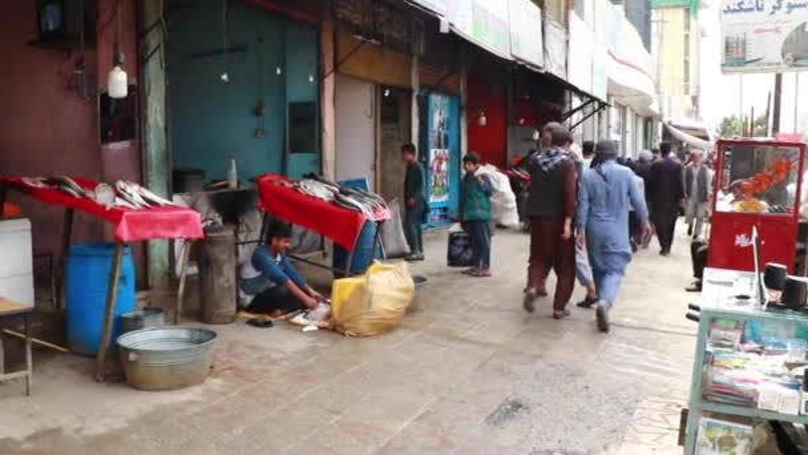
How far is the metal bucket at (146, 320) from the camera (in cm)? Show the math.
Endpoints: (120, 323), (166, 315)
Physical span ≈ 33.4 cm
Span in the image = √((166 - 120)² + (323 - 315)²) = 47 px
Focal length ≈ 710 px
Distance from the camera = focal length × physical span / span in the image = 710 × 33.4 / 47 = 504.6 cm
